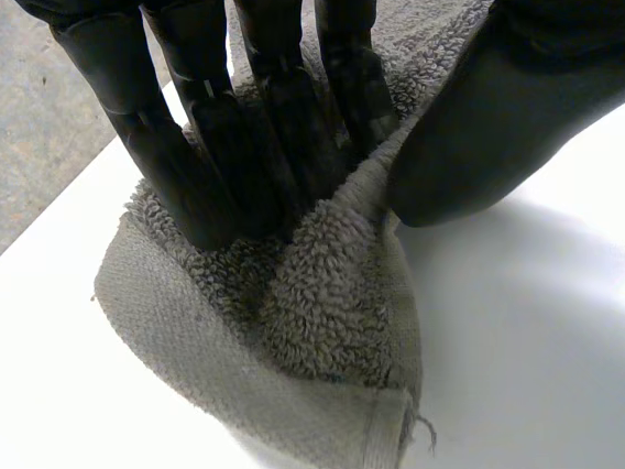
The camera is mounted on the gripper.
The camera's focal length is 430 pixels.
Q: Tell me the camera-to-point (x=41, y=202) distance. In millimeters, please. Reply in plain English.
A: 564 mm or so.
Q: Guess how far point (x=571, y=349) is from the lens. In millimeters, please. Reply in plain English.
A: About 217 mm.
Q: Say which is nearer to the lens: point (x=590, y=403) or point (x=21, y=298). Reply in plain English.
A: The closer one is point (x=590, y=403).
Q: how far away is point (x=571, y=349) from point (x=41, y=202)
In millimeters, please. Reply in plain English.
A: The distance is about 602 mm.
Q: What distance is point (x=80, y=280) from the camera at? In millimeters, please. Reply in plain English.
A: 427 mm, roughly.
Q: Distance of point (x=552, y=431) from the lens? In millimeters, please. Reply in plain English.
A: I'd say 199 mm.
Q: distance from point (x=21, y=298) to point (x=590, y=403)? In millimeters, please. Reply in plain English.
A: ~505 mm
